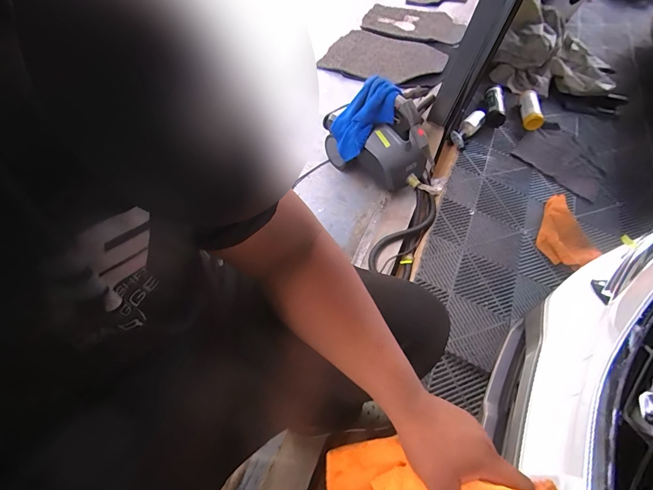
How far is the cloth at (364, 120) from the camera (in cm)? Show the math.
Opposite edges: (394, 84), (338, 153)
Actual span: about 30.4 cm
Apparent span = sqrt((394 - 338)^2 + (153 - 84)^2) = 89 px
Focal length: about 350 px
Depth = focal length * actual span / apparent span = 350 * 30.4 / 89 = 119.6 cm
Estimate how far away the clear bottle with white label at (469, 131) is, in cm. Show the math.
Opposite edges: (482, 110), (454, 145)
Actual span: about 19.2 cm
Apparent span = sqrt((482 - 454)^2 + (145 - 110)^2) = 45 px
Depth = focal length * actual span / apparent span = 350 * 19.2 / 45 = 149.3 cm
